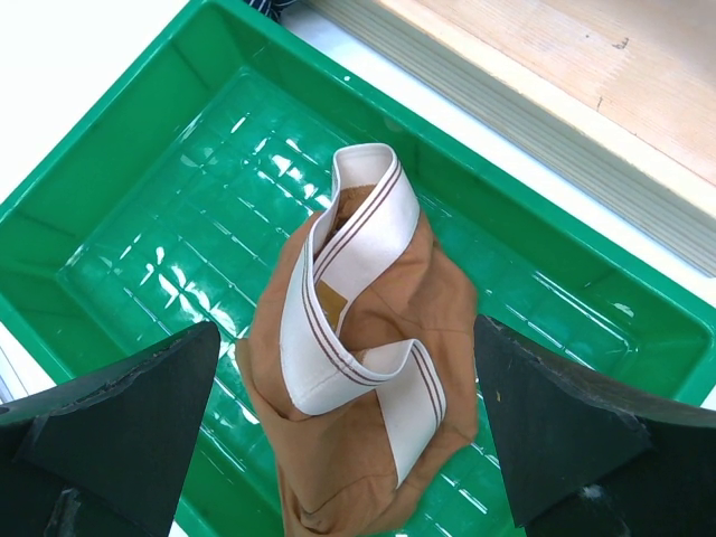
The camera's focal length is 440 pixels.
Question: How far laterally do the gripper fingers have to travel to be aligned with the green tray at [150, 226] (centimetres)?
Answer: For the green tray at [150, 226]: 14.8 cm left.

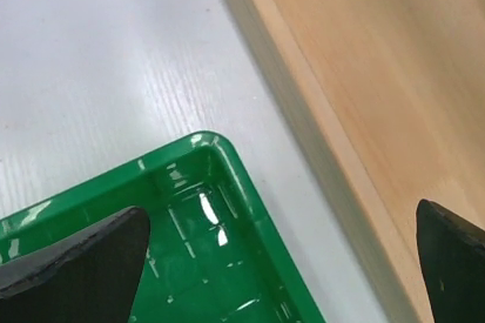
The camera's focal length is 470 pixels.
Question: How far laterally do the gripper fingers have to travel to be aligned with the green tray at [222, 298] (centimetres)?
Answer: For the green tray at [222, 298]: 4.3 cm left.

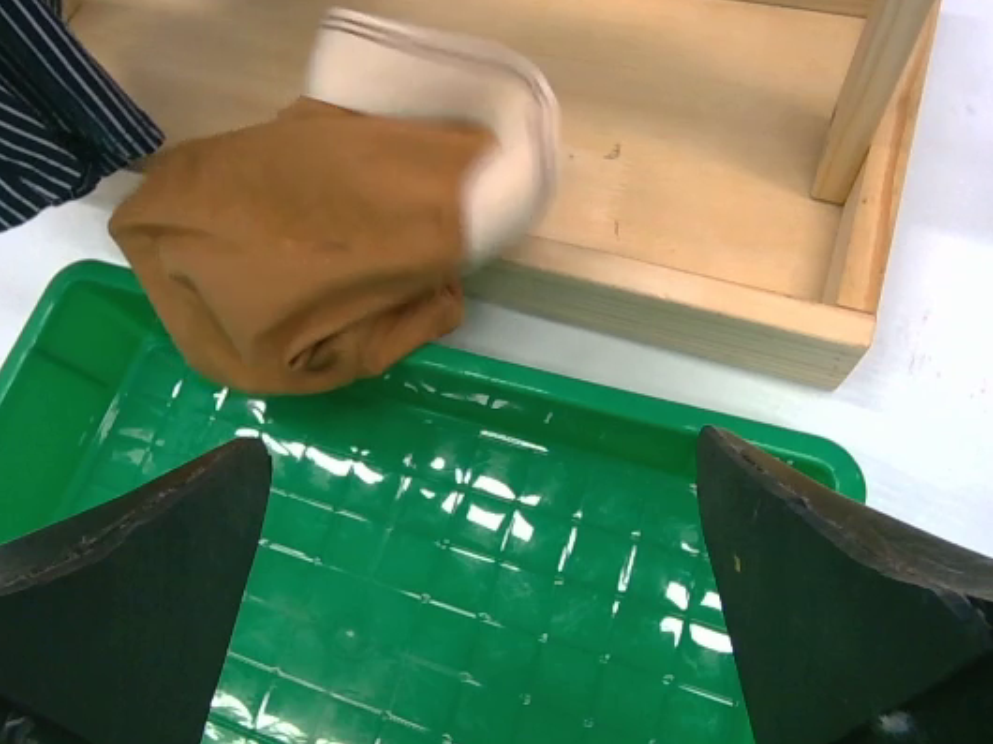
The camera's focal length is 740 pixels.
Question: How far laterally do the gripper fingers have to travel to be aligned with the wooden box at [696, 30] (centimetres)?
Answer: For the wooden box at [696, 30]: 11.6 cm right.

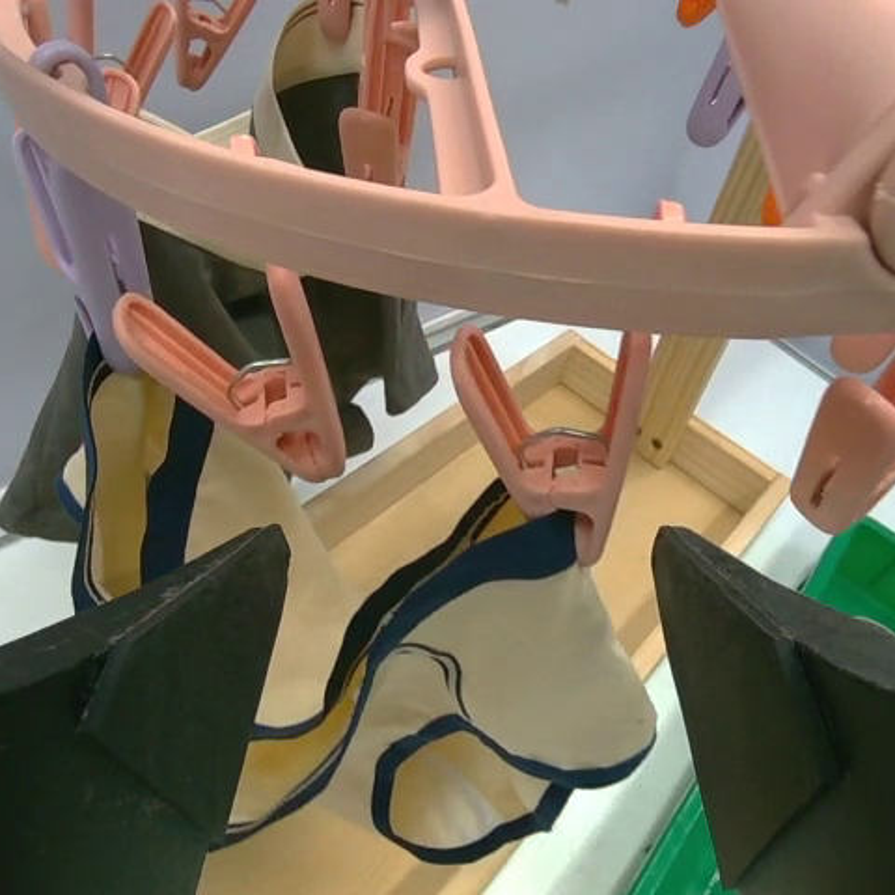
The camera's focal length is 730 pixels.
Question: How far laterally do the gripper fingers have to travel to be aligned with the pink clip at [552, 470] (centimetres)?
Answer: For the pink clip at [552, 470]: 1.6 cm right.

